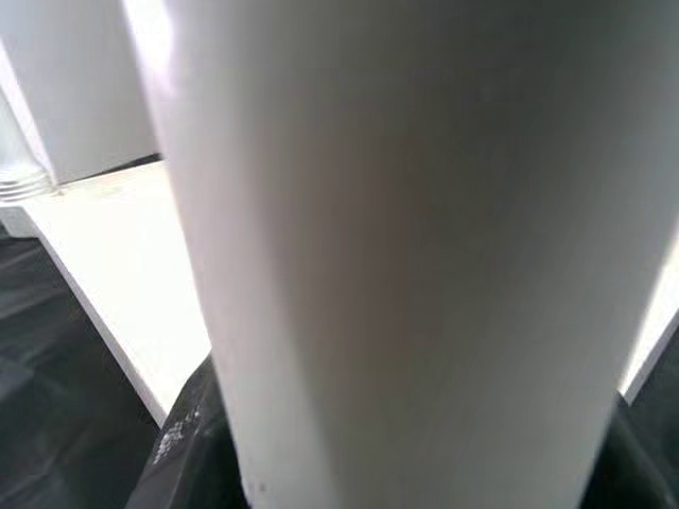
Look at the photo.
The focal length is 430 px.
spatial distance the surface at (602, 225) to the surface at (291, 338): 4.0 cm
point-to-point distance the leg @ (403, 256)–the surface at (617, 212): 2.7 cm
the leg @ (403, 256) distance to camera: 4.8 cm
